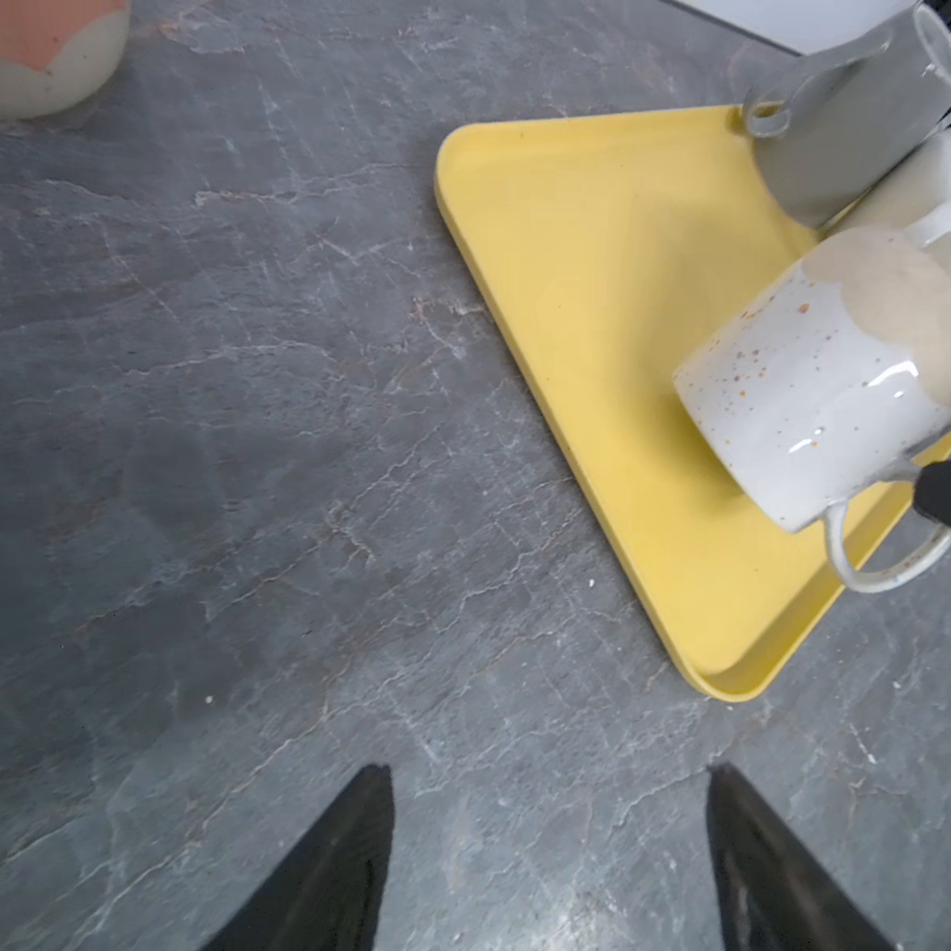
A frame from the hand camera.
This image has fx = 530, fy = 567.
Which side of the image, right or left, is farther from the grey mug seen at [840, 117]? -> Left.
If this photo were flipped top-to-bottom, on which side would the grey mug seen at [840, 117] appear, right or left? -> Right.
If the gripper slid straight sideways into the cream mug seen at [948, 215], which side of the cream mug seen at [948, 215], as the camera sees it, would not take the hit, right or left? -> Right.
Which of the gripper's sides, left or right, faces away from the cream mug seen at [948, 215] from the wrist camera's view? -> Left.
